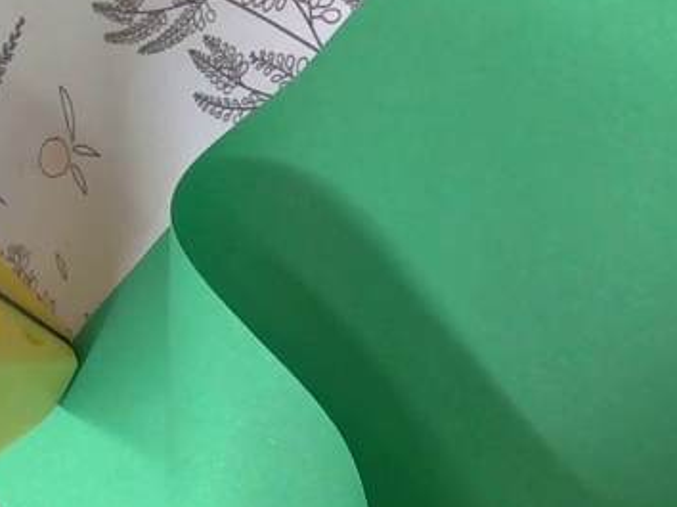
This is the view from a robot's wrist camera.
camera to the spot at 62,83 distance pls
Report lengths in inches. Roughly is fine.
6
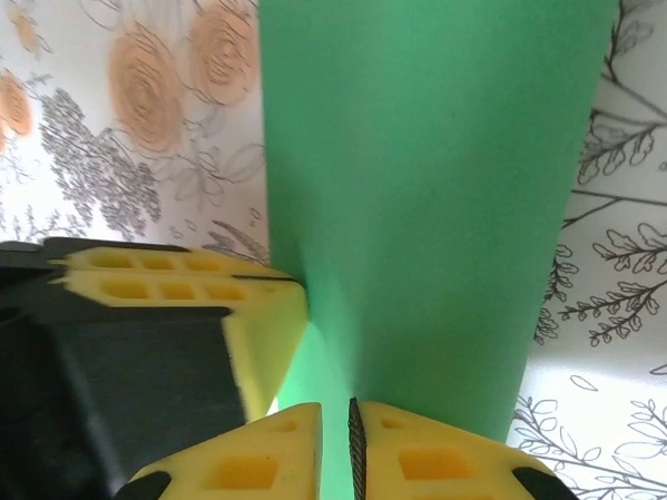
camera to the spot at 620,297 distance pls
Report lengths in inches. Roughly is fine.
3
